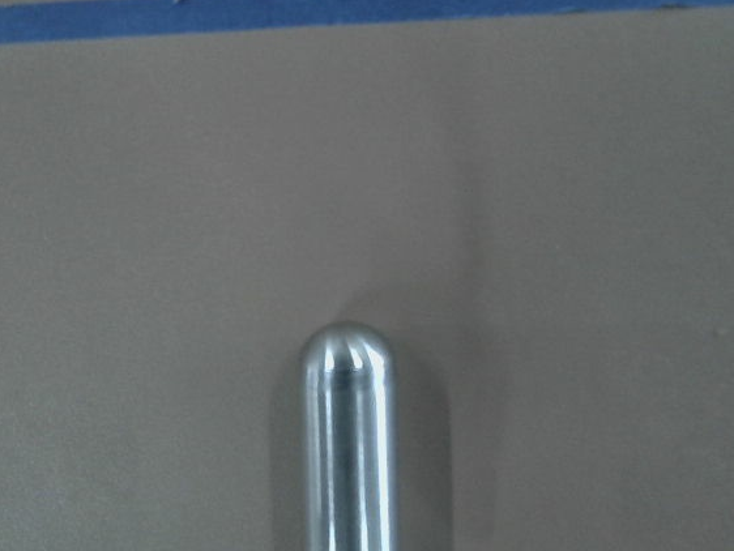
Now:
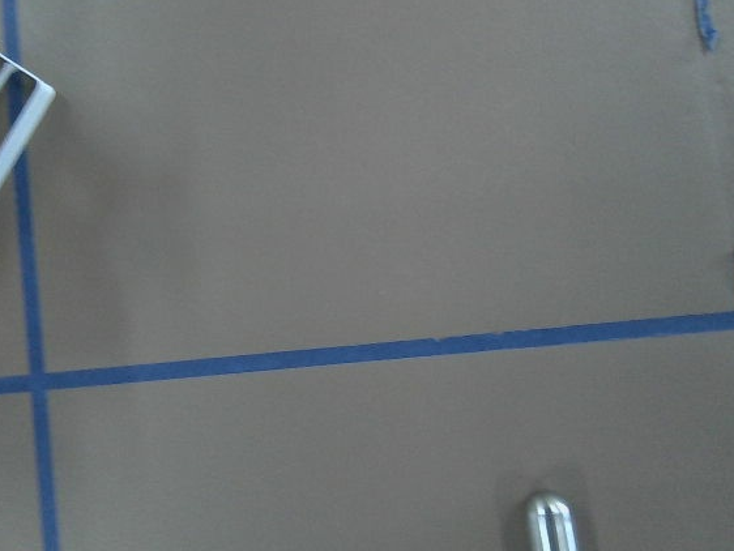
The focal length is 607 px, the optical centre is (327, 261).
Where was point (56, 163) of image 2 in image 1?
out of view
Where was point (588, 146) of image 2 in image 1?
out of view
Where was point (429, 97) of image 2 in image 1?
out of view
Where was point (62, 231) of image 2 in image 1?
out of view
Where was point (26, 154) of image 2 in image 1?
out of view
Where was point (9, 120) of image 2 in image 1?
out of view
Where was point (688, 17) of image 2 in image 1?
out of view
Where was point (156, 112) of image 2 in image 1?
out of view
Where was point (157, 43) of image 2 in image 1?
out of view
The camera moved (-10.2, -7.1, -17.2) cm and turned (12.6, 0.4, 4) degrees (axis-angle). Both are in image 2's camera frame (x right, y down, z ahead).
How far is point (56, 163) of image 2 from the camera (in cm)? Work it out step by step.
Match in image 1: out of view, so can't triangulate
Estimated depth ≈ 37.1 cm
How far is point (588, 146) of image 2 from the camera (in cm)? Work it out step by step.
Match in image 1: out of view, so can't triangulate
Estimated depth ≈ 33.9 cm
